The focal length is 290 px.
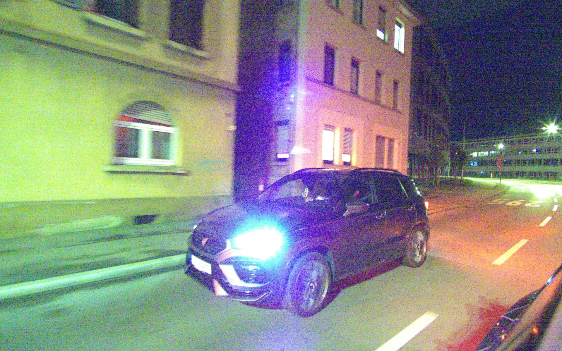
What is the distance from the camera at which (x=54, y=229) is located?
5.91 metres

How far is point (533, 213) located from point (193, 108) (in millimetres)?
13147

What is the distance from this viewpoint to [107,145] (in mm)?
6542

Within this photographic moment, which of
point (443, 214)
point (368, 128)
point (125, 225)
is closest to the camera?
point (125, 225)

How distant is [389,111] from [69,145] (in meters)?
13.7

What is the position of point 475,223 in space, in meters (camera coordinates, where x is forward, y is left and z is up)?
(8.93, -6.10, -1.52)

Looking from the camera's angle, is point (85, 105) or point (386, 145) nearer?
point (85, 105)

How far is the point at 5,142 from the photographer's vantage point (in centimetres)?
539

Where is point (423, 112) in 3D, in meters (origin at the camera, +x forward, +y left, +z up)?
(31.86, -16.03, 6.33)

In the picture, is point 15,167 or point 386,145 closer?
point 15,167

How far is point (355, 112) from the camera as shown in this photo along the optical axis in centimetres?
1301

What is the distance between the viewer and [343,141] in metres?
12.5

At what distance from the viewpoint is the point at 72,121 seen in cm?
607

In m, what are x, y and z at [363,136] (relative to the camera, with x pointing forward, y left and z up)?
(13.53, -4.03, 1.59)

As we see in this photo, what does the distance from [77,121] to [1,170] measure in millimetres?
1533

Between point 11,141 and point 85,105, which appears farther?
point 85,105

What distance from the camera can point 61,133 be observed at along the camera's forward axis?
596cm

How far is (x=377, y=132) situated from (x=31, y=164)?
1322 cm

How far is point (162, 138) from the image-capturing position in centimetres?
794

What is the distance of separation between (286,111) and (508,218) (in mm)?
8731

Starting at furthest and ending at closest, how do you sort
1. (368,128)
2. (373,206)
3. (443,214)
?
(368,128) > (443,214) > (373,206)

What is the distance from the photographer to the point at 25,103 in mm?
5576

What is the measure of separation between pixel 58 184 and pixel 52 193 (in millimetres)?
187
